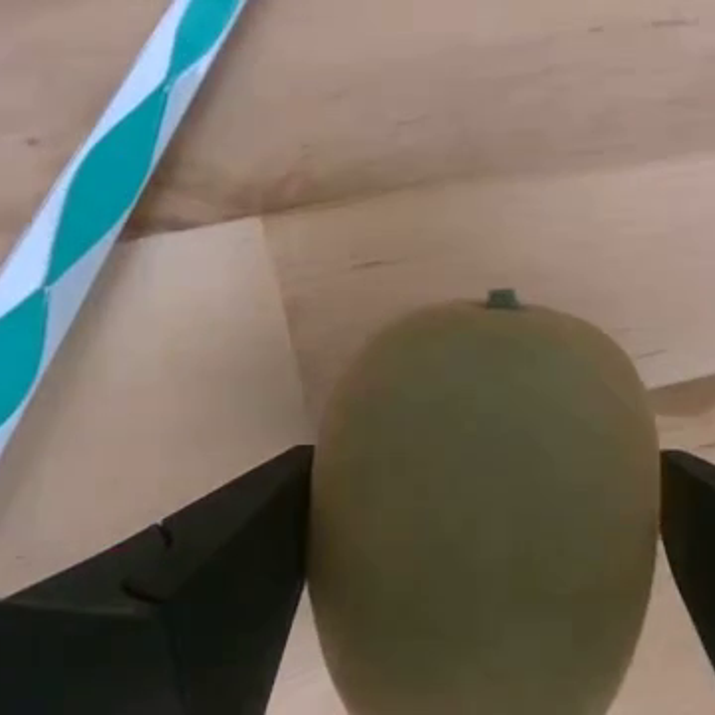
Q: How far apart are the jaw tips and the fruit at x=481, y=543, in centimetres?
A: ~2.5 cm.
